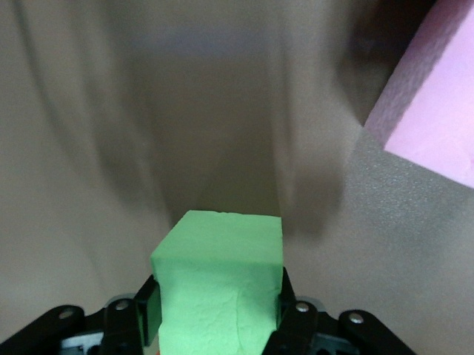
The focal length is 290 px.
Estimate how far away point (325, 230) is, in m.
0.17
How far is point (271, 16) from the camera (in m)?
0.14
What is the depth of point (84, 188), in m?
0.20
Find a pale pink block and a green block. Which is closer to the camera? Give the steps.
Pale pink block: at (422, 115), depth ≈ 8.6 cm
Green block: at (218, 264), depth ≈ 12.5 cm
Comparison: 8.6 < 12.5
Closer: pale pink block
